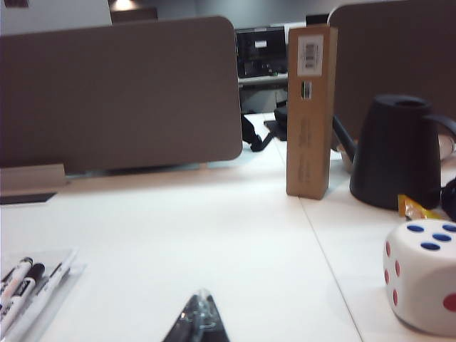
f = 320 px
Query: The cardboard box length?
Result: 29.0cm
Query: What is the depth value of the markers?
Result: 39.0cm
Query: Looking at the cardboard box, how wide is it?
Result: 7.9cm
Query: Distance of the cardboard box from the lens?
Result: 54.8cm
